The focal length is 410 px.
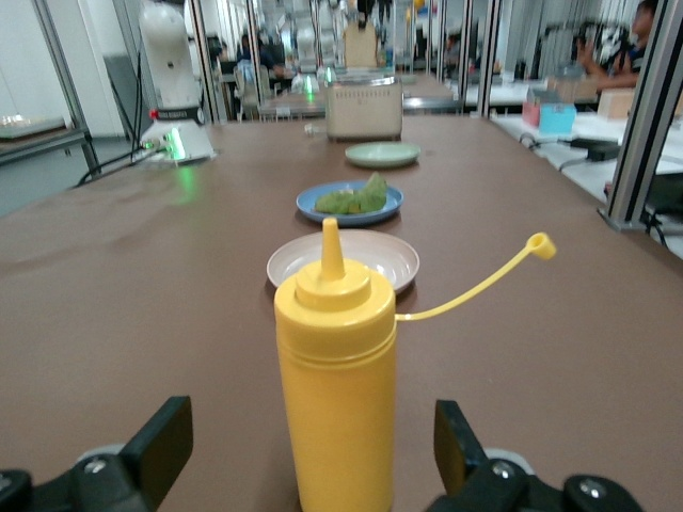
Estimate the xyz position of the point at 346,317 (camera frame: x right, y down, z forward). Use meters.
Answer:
(0.001, 0.027, 0.185)

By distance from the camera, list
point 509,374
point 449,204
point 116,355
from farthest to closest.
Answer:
1. point 449,204
2. point 116,355
3. point 509,374

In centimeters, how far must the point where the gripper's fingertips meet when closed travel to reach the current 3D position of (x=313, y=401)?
3.9

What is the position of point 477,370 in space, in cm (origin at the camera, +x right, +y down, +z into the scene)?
(12.4, 10.5, 38.3)

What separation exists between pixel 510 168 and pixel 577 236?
40.1 cm

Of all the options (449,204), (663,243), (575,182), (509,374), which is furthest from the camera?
(575,182)

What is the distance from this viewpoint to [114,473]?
0.341ft

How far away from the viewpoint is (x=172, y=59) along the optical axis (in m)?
1.079

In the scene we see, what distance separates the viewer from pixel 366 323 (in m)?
0.184

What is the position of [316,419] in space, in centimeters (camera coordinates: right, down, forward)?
(-1.4, 8.1, 20.6)

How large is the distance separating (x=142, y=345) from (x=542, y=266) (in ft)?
1.654

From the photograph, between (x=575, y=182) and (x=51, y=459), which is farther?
(x=575, y=182)

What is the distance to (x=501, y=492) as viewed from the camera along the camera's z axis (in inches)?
3.77

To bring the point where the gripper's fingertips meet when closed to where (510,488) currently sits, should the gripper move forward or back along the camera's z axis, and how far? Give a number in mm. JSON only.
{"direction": "back", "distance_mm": 67}

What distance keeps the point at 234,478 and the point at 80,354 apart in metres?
0.245

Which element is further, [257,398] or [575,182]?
[575,182]

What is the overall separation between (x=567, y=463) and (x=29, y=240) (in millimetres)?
845

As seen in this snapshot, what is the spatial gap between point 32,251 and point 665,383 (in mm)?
861

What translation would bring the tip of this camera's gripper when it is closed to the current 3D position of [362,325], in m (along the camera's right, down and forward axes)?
(0.019, -0.030, 0.020)

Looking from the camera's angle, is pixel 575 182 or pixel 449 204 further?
pixel 575 182

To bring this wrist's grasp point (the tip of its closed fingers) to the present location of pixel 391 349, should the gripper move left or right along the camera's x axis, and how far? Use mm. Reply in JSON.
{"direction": "right", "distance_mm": 34}

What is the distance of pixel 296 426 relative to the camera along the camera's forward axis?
21.9 centimetres

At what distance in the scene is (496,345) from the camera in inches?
16.31

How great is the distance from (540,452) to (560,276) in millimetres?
287

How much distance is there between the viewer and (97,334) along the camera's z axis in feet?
1.504

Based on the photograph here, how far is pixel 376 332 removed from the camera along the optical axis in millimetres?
189

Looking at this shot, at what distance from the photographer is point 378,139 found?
133.7 cm
